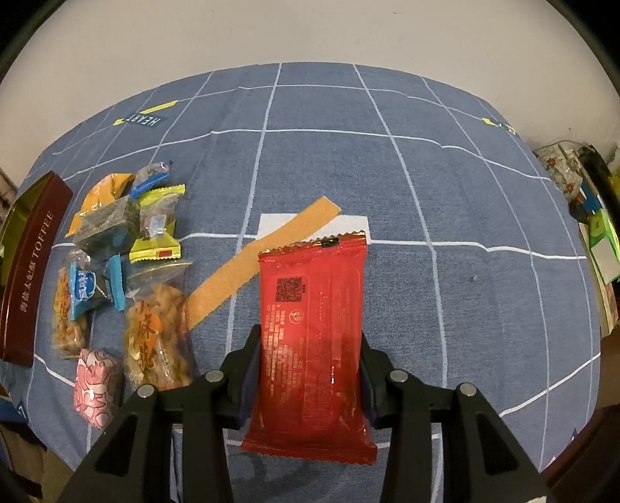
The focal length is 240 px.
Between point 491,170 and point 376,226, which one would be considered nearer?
point 376,226

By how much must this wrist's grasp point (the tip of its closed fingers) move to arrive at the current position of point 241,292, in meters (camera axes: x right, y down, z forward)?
(-0.039, -0.022, 0.008)

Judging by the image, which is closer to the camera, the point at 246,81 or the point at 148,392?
the point at 148,392

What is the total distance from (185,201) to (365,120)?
0.648ft

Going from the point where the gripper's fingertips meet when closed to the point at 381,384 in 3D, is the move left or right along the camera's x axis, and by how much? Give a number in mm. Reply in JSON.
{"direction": "right", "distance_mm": 25}

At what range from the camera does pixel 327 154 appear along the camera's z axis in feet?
0.614

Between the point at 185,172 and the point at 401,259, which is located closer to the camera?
the point at 401,259

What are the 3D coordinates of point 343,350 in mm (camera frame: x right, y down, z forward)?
(16, 35, 94)

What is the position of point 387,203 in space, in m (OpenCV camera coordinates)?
(0.060, -0.047, 0.164)

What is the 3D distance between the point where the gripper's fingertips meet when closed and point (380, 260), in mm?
63

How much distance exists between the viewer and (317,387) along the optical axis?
0.089m

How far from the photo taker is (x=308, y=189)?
0.557 ft

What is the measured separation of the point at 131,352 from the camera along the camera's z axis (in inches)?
3.97

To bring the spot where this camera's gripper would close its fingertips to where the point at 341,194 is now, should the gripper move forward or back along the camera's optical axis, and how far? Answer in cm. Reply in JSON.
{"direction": "forward", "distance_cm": 3.9}

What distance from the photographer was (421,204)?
6.49 inches

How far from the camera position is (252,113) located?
0.221 metres

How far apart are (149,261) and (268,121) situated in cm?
17.8

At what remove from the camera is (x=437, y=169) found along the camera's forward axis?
7.24 inches

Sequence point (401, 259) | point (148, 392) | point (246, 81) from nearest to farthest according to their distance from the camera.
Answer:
point (148, 392) < point (401, 259) < point (246, 81)

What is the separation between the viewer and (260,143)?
19.5cm

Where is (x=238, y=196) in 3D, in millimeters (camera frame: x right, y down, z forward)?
(-50, -53, 167)

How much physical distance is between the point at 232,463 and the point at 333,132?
0.271m

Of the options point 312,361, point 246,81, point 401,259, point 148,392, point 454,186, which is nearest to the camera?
point 148,392

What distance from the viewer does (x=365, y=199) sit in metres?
0.166

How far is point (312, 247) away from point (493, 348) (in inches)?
5.49

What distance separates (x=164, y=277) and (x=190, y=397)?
3.67 inches

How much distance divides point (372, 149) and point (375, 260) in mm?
115
